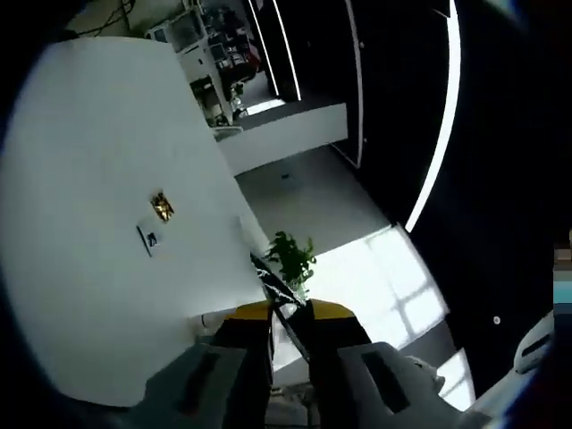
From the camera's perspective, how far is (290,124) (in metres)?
2.766

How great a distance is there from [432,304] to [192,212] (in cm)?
299.3

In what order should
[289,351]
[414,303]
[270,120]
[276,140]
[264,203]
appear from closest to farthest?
[289,351] < [414,303] < [270,120] < [276,140] < [264,203]

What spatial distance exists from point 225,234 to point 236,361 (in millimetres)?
716

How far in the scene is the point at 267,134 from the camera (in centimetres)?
278.2

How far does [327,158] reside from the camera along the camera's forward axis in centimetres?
397.7

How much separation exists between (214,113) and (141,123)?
418.7cm

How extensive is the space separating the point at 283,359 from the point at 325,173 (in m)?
3.428

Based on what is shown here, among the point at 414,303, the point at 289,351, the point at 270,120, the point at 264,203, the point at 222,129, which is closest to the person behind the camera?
the point at 289,351

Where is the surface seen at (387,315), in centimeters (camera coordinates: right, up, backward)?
(131.1, -135.0, -202.6)

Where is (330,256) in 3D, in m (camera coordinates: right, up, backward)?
(0.607, -0.637, -2.735)

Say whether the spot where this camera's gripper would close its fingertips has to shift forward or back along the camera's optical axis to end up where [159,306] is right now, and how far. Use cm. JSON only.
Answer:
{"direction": "forward", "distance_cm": 10.4}

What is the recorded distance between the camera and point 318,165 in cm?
386.7

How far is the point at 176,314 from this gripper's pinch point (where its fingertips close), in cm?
27.6

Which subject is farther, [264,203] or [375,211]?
[264,203]

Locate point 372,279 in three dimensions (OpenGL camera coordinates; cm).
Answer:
(117.2, -92.1, -239.1)

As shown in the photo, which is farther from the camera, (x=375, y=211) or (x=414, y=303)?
(x=375, y=211)

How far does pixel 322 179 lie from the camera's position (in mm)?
3620

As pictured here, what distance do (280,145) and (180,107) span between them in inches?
99.82

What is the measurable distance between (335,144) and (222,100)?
277.7cm

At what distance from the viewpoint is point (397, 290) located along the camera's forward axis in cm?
219.7

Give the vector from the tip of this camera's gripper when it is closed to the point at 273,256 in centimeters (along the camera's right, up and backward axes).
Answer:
(-10.0, -20.6, -101.7)

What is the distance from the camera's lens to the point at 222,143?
264.9cm

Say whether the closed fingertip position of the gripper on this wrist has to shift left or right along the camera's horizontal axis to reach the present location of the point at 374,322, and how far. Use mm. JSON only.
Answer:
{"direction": "right", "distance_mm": 1116}

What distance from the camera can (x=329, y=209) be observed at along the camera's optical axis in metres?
3.190

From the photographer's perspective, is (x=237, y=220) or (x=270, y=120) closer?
(x=237, y=220)

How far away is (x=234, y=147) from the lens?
278.4 cm
